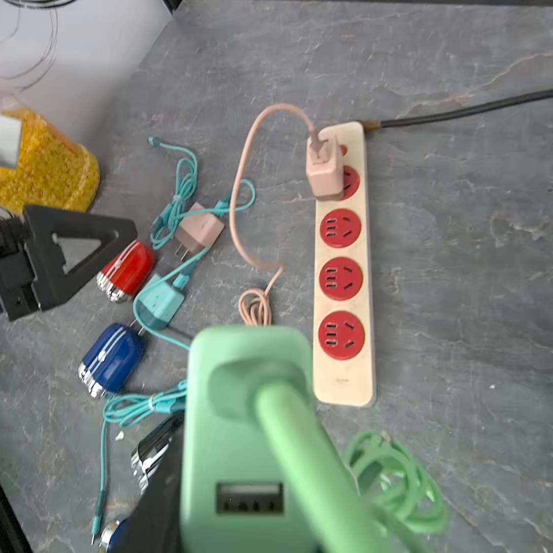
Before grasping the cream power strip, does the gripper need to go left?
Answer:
No
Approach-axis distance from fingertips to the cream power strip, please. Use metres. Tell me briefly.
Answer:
The cream power strip is 0.210 metres ahead.
